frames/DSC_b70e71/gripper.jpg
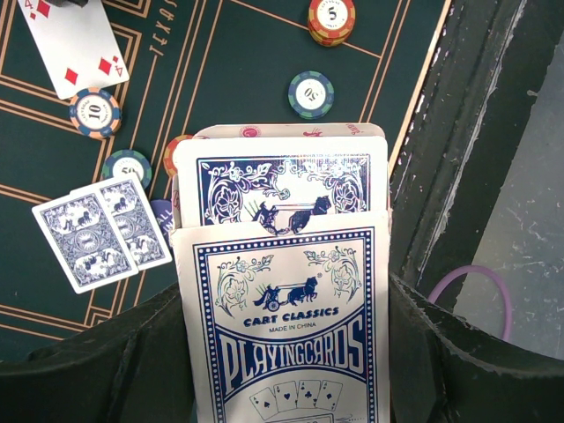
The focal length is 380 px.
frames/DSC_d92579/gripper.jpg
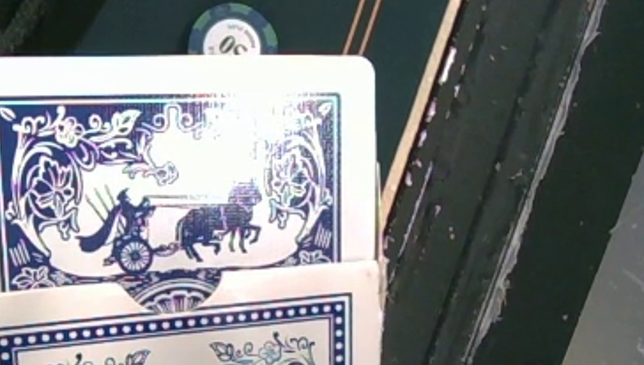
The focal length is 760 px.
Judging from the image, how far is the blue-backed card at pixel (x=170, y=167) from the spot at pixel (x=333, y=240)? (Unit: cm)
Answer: 2.7
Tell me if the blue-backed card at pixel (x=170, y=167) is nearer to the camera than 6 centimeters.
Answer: No.
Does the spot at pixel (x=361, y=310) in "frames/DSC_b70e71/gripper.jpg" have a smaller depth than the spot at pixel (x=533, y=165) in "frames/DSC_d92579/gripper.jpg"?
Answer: Yes.
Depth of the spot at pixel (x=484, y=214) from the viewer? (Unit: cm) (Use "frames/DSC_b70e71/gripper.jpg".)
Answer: 36.6
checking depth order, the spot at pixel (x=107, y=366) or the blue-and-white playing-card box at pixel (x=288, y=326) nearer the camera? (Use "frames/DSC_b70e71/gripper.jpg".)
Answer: spot at pixel (x=107, y=366)
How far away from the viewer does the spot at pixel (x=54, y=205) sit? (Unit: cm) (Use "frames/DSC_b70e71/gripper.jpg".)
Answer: 35.1
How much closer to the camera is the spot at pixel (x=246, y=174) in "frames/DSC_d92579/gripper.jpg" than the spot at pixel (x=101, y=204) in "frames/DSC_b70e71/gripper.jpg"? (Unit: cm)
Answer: 23.7
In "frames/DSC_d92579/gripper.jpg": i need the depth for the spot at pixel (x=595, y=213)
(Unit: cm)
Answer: 40.1
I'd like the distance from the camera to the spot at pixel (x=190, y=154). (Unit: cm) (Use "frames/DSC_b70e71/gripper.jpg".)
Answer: 10.8
